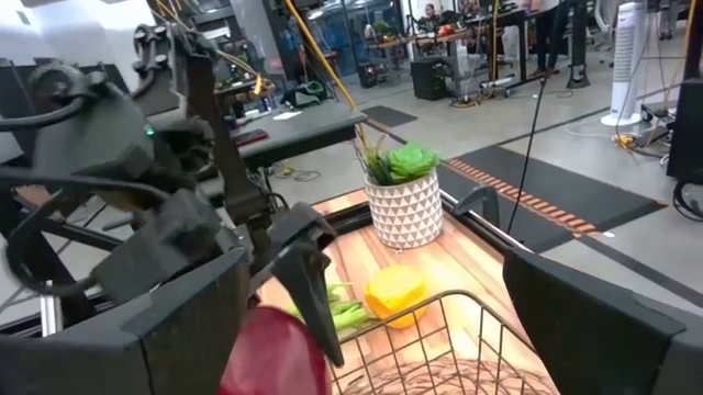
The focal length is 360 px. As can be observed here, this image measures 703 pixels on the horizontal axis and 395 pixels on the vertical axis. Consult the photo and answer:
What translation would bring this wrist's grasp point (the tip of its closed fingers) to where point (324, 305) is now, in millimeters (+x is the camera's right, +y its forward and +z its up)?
(-26, 128, -52)

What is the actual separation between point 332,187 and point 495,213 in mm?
2464

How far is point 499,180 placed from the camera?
2.49 m

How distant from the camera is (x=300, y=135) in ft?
3.25

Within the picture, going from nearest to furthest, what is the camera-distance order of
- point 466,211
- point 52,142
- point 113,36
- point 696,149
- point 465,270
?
point 52,142
point 465,270
point 466,211
point 696,149
point 113,36

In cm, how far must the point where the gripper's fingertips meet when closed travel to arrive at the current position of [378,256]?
53.6

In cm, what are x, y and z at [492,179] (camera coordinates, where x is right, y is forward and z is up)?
(103.1, 252.7, 14.7)

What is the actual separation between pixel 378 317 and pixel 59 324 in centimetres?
54.5

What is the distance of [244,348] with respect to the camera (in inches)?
7.79

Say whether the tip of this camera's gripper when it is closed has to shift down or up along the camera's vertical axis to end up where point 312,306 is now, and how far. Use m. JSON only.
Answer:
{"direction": "down", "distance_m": 0.051}

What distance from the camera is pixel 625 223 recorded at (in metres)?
1.80

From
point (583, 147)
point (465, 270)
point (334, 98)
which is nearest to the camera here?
point (465, 270)

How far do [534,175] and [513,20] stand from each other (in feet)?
8.52

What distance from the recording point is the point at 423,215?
61.1cm

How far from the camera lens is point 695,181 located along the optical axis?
180.4 centimetres

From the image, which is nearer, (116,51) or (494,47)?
(494,47)

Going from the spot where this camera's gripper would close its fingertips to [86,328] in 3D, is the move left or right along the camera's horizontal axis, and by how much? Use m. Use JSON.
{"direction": "left", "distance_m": 0.054}

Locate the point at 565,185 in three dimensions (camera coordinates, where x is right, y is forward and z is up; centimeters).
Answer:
(139.8, 227.0, 9.0)

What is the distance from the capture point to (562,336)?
0.270 feet

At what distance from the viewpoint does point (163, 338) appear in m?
0.06

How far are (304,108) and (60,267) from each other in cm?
90.6

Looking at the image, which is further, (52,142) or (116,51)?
(116,51)

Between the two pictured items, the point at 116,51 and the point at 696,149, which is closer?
the point at 696,149

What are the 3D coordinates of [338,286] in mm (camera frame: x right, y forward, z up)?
(-15, 568, -139)

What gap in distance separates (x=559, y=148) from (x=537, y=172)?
0.47 meters

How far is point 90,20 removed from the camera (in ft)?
14.96

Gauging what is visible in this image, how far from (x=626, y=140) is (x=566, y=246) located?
1.44 m
